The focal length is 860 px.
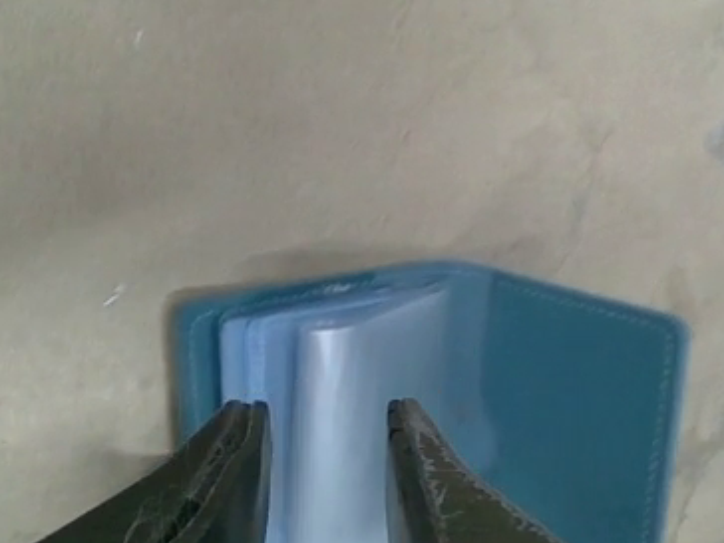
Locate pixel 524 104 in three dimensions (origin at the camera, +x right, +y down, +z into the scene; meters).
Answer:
(0.048, -0.050, 0.255)

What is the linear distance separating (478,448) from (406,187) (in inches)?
3.21

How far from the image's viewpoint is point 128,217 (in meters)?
0.198

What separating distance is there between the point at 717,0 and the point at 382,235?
0.153 m

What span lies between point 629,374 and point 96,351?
0.130 metres

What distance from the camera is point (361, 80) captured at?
0.732 ft

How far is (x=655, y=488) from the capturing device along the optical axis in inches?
8.26

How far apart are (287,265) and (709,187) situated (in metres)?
0.173

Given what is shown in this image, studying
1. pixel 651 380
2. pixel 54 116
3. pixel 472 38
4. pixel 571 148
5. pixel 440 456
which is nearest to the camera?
pixel 440 456

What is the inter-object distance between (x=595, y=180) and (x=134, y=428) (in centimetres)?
16.3

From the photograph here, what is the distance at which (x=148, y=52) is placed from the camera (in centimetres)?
19.2

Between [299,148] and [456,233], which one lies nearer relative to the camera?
[299,148]

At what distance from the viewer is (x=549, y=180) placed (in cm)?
26.7

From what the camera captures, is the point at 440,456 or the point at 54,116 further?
the point at 54,116

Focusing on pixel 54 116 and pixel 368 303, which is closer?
pixel 54 116

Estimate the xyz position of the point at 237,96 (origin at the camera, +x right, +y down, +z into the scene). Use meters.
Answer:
(-0.030, -0.042, 0.206)

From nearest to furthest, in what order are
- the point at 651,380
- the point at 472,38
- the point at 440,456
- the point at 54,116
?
the point at 440,456, the point at 54,116, the point at 651,380, the point at 472,38

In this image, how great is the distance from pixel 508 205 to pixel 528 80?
38 mm

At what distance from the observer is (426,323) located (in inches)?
9.34

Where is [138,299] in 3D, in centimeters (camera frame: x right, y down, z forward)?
(-5.3, 0.7, 20.3)

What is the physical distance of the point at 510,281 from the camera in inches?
9.79

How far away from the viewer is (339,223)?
0.750 ft

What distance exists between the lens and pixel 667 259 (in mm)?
307
